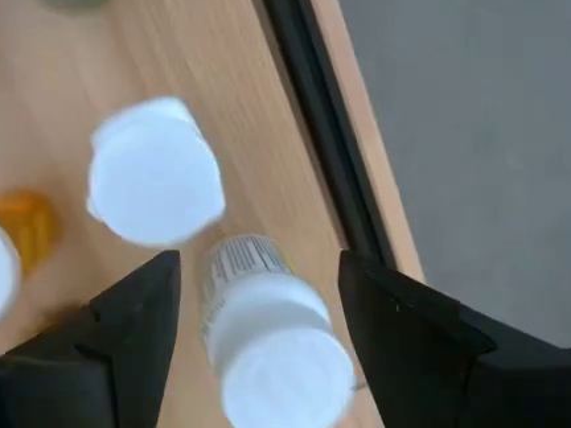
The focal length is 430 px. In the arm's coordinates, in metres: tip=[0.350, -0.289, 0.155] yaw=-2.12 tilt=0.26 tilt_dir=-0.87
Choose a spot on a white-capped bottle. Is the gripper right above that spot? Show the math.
White-capped bottle: at (274, 337)
Where the gripper would land: (229, 205)
Offset right in the picture: about 0.006 m
Offset up in the picture: about -0.028 m
Picture right, in the arm's axes = (cos(yaw), sin(yaw)) = (cos(-2.12), sin(-2.12)) = (-0.522, -0.853)
Picture up, in the arm's axes = (-sin(yaw), cos(yaw)) = (0.853, -0.522)
Move = offset right * picture right + offset up * picture up = 0.006 * (-0.522, -0.853) + (-0.028) * (0.853, -0.522) = (-0.027, 0.009) m
New position = tip + move = (0.350, -0.289) + (-0.027, 0.009) = (0.323, -0.280) m
Distance to move = sqrt((-0.027)^2 + 0.009^2) = 0.028 m
Lined up (within 0.02 m)? 0.028 >= 0.02, so no
